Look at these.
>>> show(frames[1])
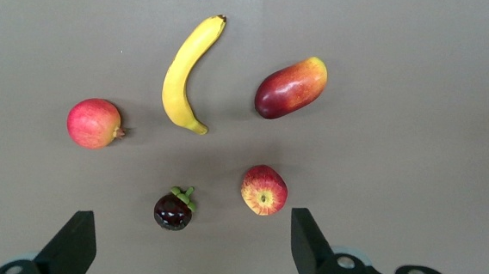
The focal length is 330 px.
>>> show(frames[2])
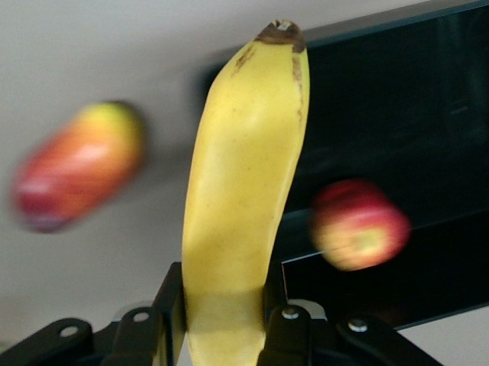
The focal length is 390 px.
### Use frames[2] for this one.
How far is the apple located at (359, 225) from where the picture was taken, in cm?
30.9 centimeters

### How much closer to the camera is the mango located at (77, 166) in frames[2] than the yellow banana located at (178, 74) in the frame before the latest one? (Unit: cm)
22.8 centimeters

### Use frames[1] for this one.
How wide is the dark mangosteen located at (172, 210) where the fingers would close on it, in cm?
6.5 centimeters

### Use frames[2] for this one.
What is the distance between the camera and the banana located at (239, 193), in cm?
13.3 centimeters

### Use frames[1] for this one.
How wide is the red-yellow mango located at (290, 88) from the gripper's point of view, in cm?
6.3 centimeters

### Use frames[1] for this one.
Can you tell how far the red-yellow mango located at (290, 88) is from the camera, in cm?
48.1 centimeters

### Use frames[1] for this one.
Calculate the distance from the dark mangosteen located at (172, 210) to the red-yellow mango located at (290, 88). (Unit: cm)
26.2 centimeters

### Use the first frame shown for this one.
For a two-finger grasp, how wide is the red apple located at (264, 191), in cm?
7.4 centimeters

